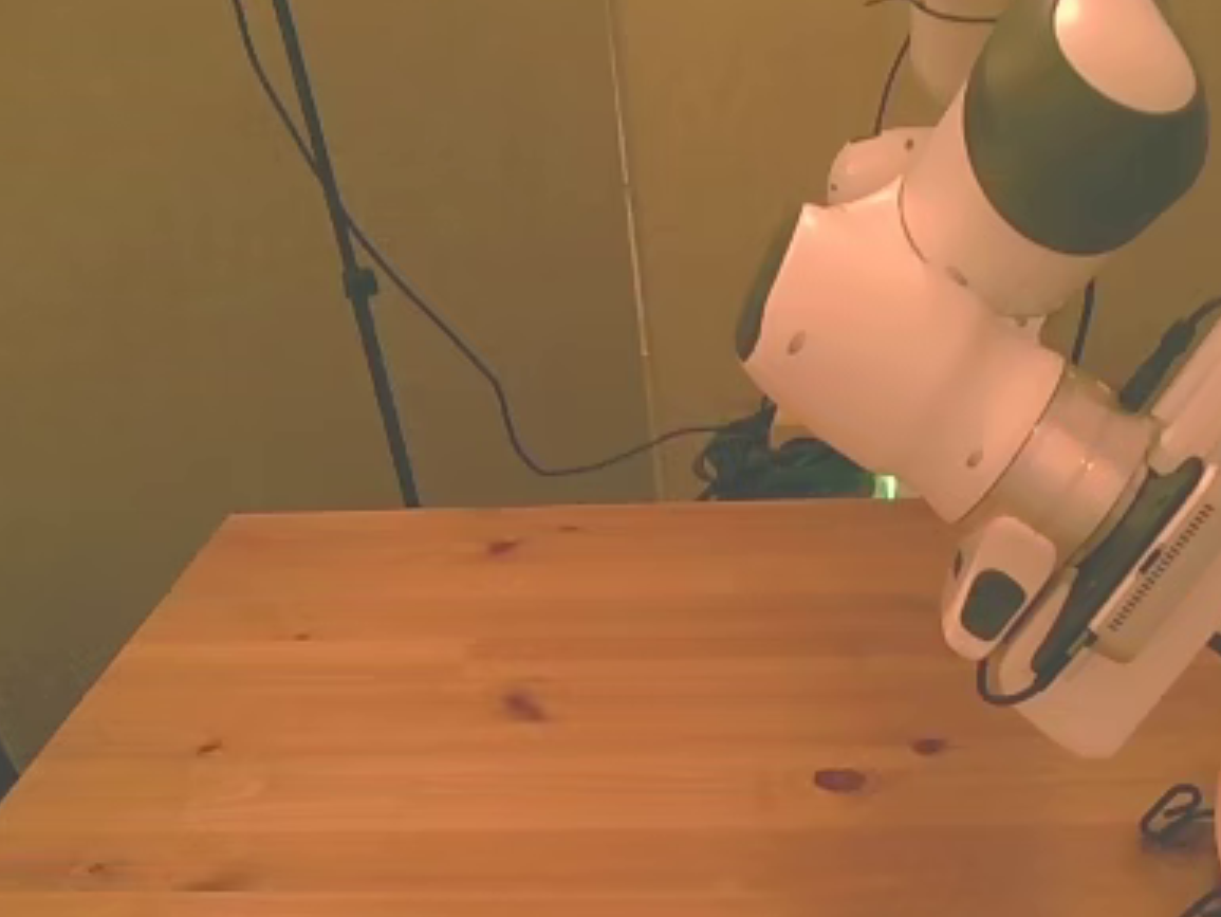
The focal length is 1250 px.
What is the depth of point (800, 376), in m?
0.516
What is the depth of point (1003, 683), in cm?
55.9
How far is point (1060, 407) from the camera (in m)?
0.513
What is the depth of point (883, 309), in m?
0.505
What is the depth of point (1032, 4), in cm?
48.6
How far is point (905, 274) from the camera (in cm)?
51.6
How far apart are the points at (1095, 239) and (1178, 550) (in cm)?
13.7
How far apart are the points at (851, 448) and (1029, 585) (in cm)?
9.5
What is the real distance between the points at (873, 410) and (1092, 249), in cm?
11.0
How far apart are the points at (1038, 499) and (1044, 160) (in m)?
0.132
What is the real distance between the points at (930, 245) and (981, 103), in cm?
7.1
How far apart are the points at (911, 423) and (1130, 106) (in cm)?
14.3
